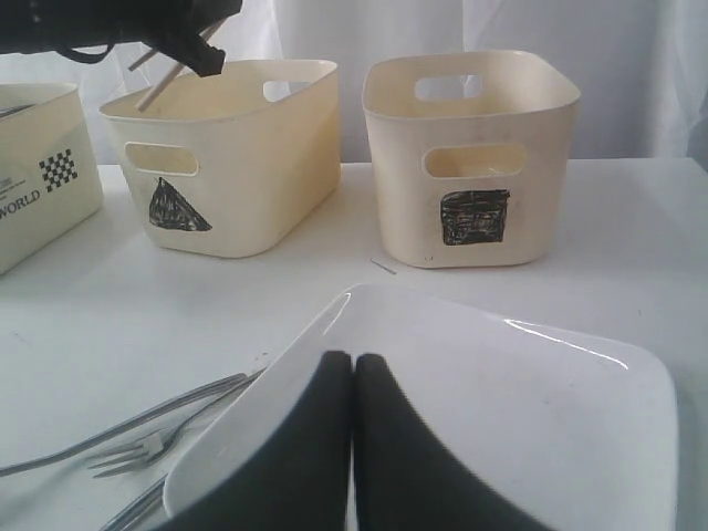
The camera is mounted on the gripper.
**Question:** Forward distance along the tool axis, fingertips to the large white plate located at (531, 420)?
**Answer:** Something like 176 millimetres.

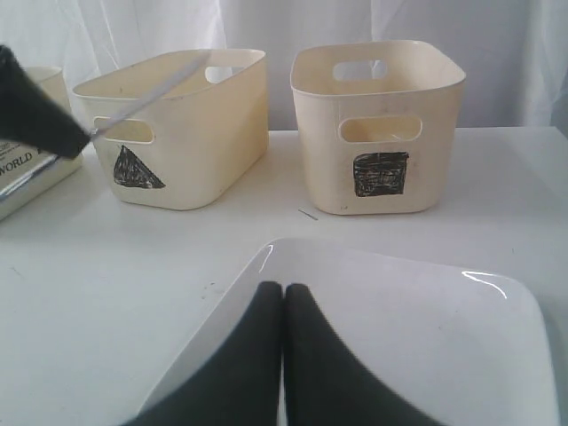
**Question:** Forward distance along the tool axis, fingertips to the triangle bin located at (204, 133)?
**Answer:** Something like 374 millimetres.

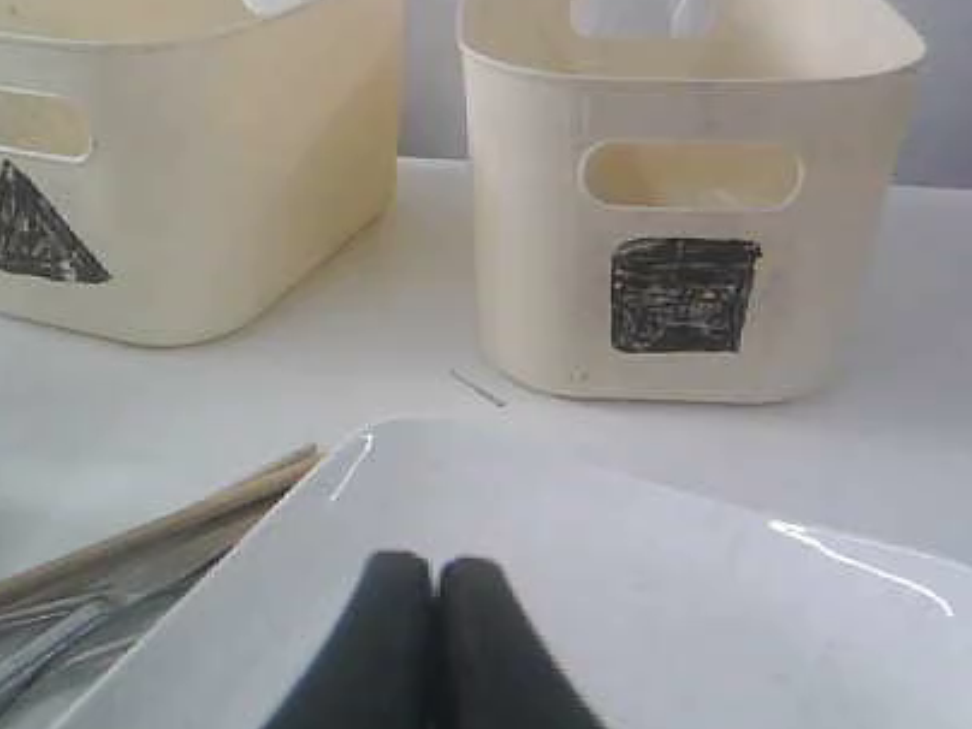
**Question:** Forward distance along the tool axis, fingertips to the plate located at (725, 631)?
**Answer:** Something like 197 millimetres.

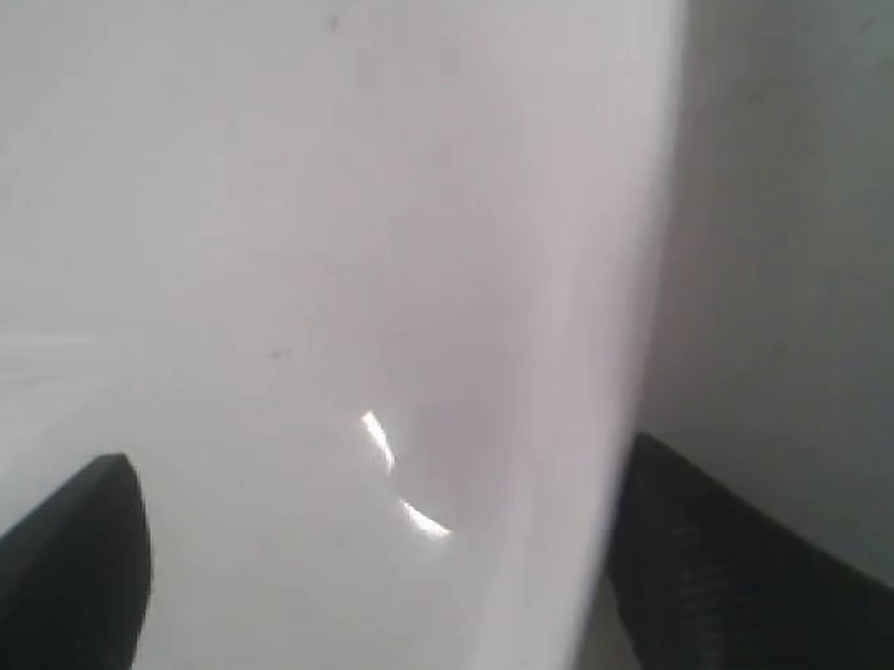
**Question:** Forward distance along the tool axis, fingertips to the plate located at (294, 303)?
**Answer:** Something like 47 millimetres.

